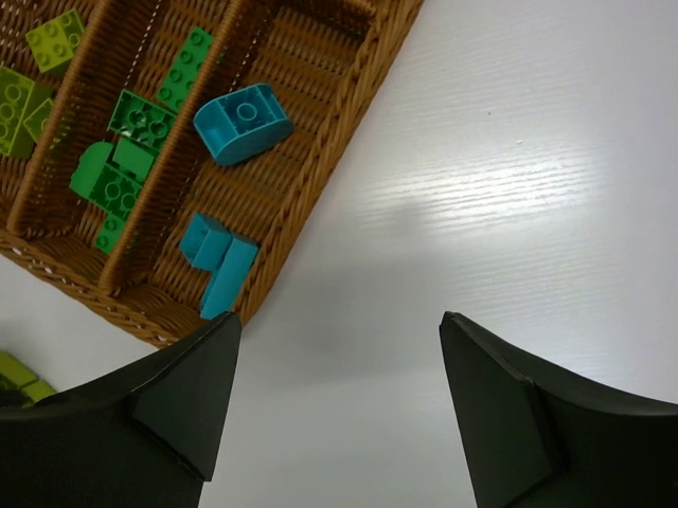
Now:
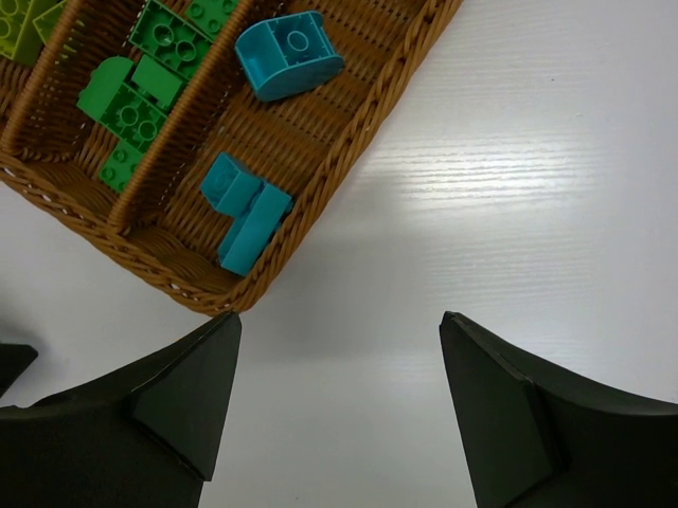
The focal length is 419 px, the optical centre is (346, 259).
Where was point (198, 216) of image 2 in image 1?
[183, 271]
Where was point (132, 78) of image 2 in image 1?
[113, 159]
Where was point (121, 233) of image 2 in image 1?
[111, 295]
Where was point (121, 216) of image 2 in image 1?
[109, 280]
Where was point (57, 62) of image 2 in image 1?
[49, 154]
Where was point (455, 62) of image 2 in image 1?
[397, 108]
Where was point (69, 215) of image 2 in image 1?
[67, 283]
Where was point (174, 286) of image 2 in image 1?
[160, 338]
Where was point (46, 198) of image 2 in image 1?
[47, 270]
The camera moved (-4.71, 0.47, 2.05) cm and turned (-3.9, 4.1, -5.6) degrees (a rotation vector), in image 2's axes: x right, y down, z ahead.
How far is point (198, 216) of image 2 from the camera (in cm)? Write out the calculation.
Same point in image 1: (183, 271)
Lens distortion: small
With the camera's turn undone = (183, 271) rotated by (3.9, -4.1, 5.6) degrees = (148, 224)
Disparity in x = 148 - 198 = -50 px
Pixels from centre = 148 - 346 = -198 px
Depth = (focal length · move right - pixels from centre · move ahead) / disparity = (419 · (-4.71) - (-198) · 2.05) / (-50) = (-1973.49 - (-405.9)) / (-50) = -1567.59 / (-50) = 31.4 cm
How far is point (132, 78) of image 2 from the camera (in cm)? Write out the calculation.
Same point in image 1: (113, 159)
Lens distortion: small
With the camera's turn undone = (113, 159) rotated by (3.9, -4.1, 5.6) degrees = (80, 98)
Disparity in x = 80 - 132 = -52 px
Pixels from centre = 80 - 346 = -266 px
Depth = (focal length · move right - pixels from centre · move ahead) / disparity = (419 · (-4.71) - (-266) · 2.05) / (-52) = (-1973.49 - (-545.3)) / (-52) = -1428.19 / (-52) = 27.5 cm
